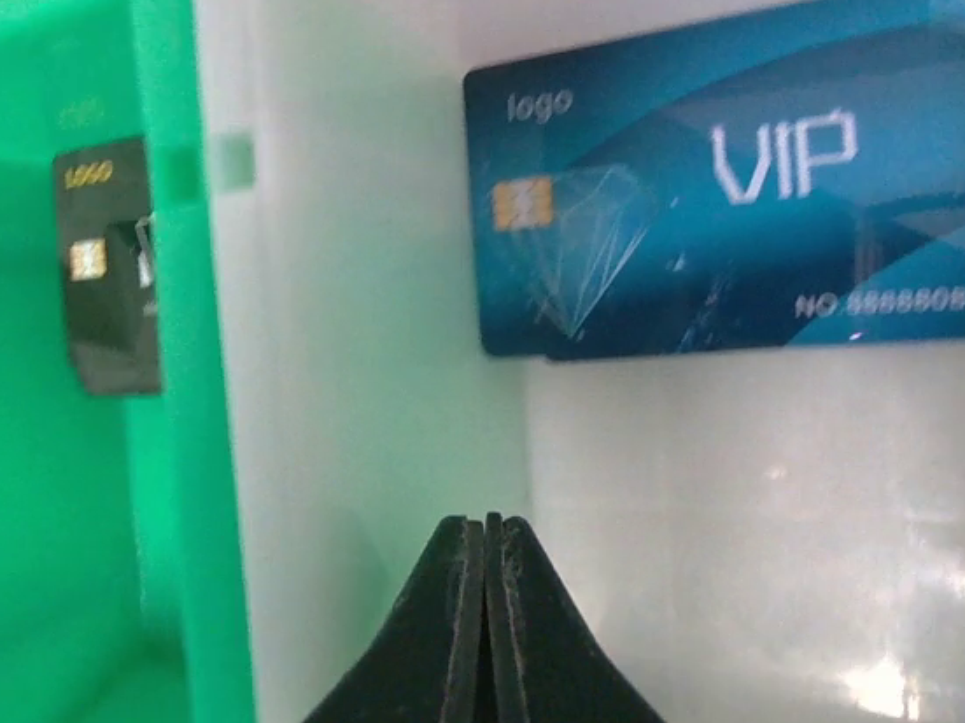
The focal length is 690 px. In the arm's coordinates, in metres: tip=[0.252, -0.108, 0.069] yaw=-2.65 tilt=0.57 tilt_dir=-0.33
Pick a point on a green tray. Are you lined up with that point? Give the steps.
Green tray: at (81, 604)
Spot straight below the gripper: (584, 469)
Gap right in the image ≈ -0.139 m
Gap up in the image ≈ -0.050 m
Image right, in the arm's axes = (cos(yaw), sin(yaw)) = (cos(-2.65), sin(-2.65)) = (-0.882, -0.472)
Image up, in the arm's axes = (-sin(yaw), cos(yaw)) = (0.472, -0.882)
Move = gap right × image right + gap up × image up = -0.139 × (-0.882, -0.472) + (-0.050) × (0.472, -0.882) = (0.099, 0.110) m
New position = tip + move = (0.252, -0.108) + (0.099, 0.110) = (0.351, 0.002) m
Length of the move = √(0.099² + 0.110²) = 0.148 m
Lined up (within 0.02 m)? 0.148 ≥ 0.02, so no
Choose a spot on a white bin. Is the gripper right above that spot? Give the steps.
White bin: at (788, 534)
Spot straight below the gripper: (584, 469)
Gap right in the image ≈ 0.040 m
Gap up in the image ≈ -0.008 m
Image right, in the arm's axes = (cos(yaw), sin(yaw)) = (cos(-2.65), sin(-2.65)) = (-0.882, -0.472)
Image up, in the arm's axes = (-sin(yaw), cos(yaw)) = (0.472, -0.882)
Move = gap right × image right + gap up × image up = 0.040 × (-0.882, -0.472) + (-0.008) × (0.472, -0.882) = (-0.039, -0.012) m
New position = tip + move = (0.252, -0.108) + (-0.039, -0.012) = (0.213, -0.120) m
Length of the move = √((-0.039)² + (-0.012)²) = 0.041 m
Lined up (within 0.02 m)? 0.041 ≥ 0.02, so no
